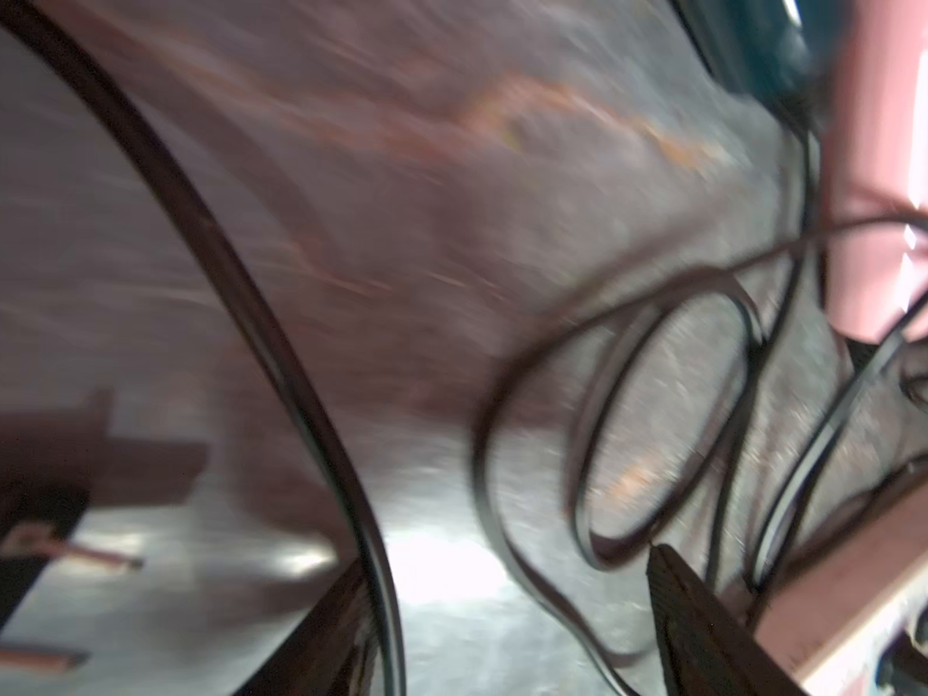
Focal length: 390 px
Prompt: How far away from the viewer does the black plug seen at column 910, row 673 sit, in inches? Digits only.
Response: 7.5

Prompt: Along the approach direction, how far must the gripper still advance to reach the power strip, in inches? Digits only.
Response: 2.0

Prompt: Should the end effector go left or right so it's aligned with the power strip?
Response: right

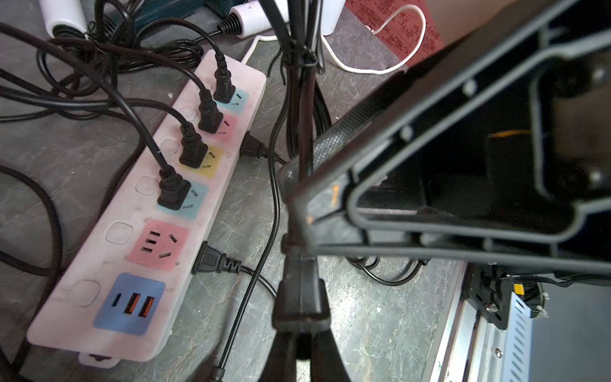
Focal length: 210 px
Prompt: How far away from the viewer does the power strip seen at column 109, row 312 sit, in inches? Digits only.
Response: 6.0

Prompt: Along the approach direction, how far must the gripper still advance to reach the black plug seen at column 194, row 147, in inches? Digits only.
Response: 5.0

Prompt: Should the end effector go left or right so it's aligned with the power strip?
Response: left

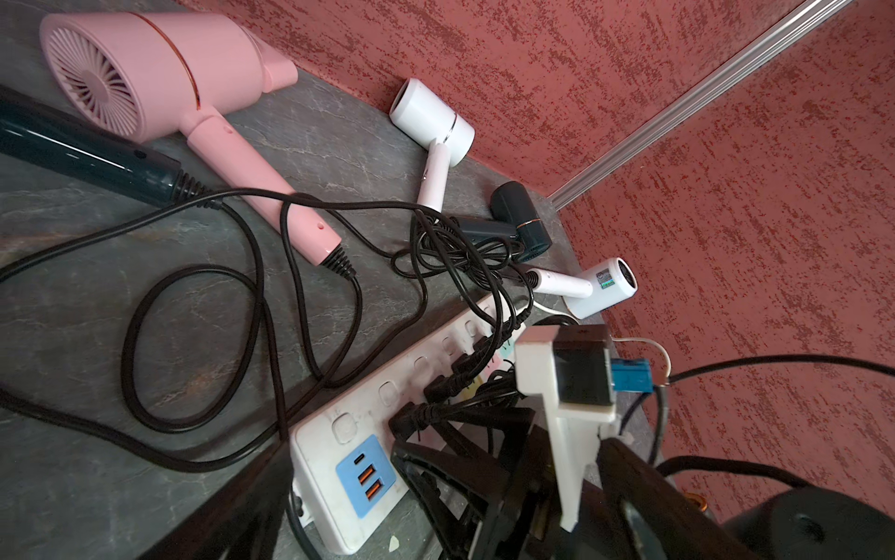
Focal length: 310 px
Prompt: How far away from the viewer does the white power strip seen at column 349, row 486 sit, in inches? Digits only.
Response: 7.8

Prompt: Should the end effector go left or right so it's aligned with the white power strip?
Response: left

